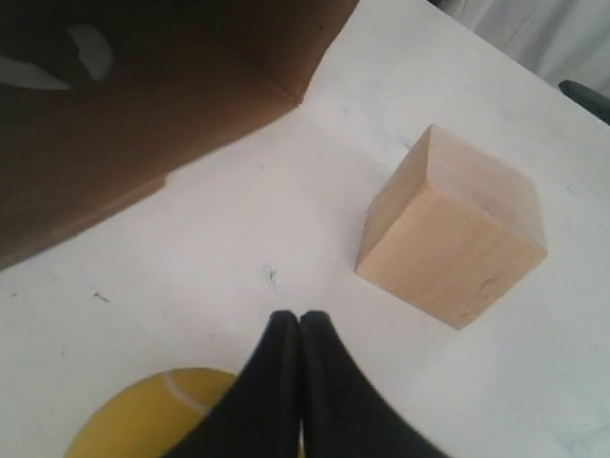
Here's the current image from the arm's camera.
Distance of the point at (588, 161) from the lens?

19.6 inches

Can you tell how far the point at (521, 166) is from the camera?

16.5 inches

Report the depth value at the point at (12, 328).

6.3 inches

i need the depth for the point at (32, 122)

8.3 inches

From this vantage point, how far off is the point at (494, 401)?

9.0 inches

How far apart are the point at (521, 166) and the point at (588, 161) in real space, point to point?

4.9 inches

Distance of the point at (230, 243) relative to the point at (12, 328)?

3.5 inches

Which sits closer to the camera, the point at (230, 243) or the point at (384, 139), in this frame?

The point at (230, 243)

